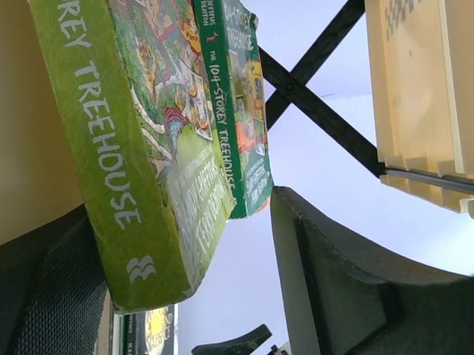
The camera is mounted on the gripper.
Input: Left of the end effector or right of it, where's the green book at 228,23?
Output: I'm going with right.
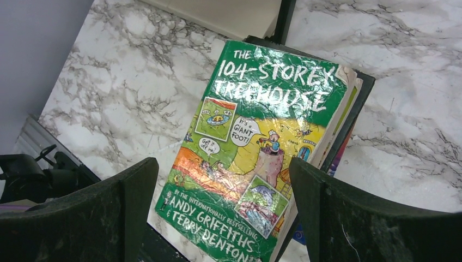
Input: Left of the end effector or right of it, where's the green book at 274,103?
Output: I'm going with right.
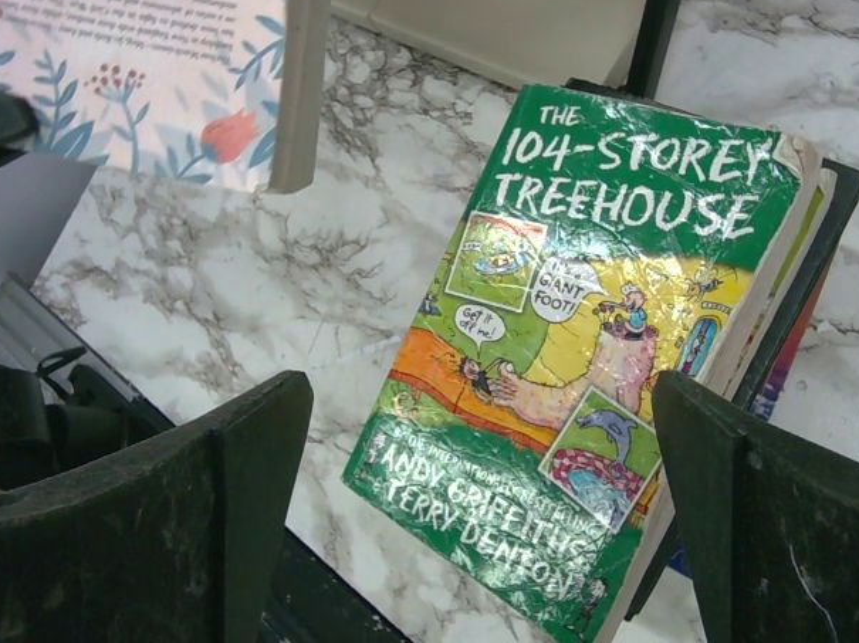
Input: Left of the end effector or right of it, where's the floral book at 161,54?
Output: I'm going with left.
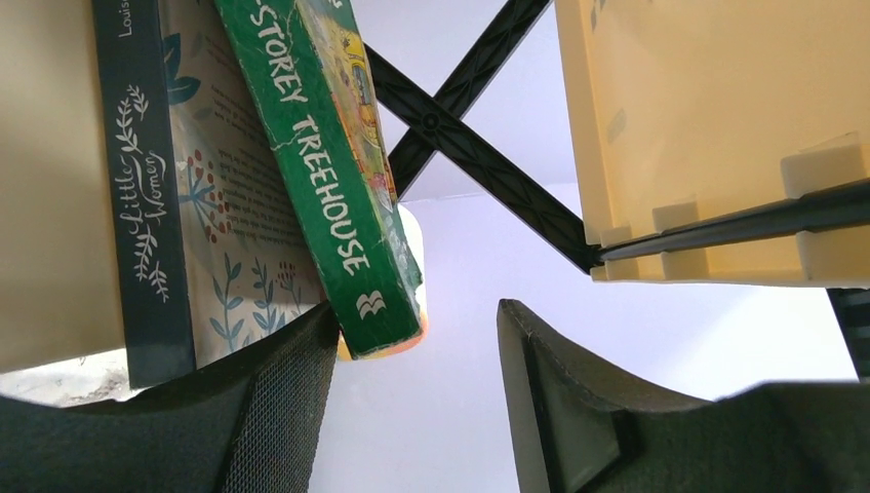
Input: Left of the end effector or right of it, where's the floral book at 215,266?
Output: I'm going with left.
